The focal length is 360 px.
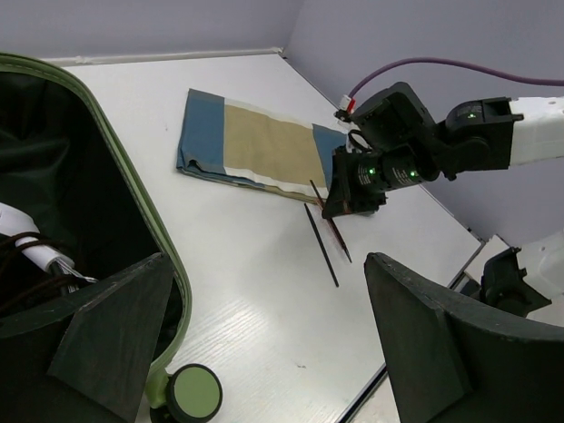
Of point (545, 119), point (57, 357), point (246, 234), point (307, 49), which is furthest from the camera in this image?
point (307, 49)

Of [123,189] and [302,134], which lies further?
[302,134]

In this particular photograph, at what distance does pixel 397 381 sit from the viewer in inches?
4.28

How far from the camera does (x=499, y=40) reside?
688mm

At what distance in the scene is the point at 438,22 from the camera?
2.468 feet

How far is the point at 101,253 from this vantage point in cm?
39.7

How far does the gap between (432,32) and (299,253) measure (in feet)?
1.906

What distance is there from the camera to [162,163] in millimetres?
562

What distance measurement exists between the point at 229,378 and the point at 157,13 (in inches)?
27.40

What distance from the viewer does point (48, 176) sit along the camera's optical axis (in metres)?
0.452

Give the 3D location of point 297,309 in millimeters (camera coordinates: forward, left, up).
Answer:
(488, -21, -135)

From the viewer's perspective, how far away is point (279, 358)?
0.433 metres

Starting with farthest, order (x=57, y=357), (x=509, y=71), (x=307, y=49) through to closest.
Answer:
(x=307, y=49) > (x=509, y=71) > (x=57, y=357)

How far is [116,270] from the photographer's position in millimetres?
382

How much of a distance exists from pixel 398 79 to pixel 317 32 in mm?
269

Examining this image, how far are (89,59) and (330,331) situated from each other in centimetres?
65.6

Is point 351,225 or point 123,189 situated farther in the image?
point 351,225

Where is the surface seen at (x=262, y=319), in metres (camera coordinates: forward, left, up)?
(0.458, 0.025, -0.140)

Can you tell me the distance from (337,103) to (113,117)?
0.597 metres

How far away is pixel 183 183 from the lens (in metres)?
0.553

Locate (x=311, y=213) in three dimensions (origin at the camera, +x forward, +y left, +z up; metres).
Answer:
(0.619, -0.052, -0.004)

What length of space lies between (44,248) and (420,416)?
12.95 inches

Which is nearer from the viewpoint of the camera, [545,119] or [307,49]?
[545,119]
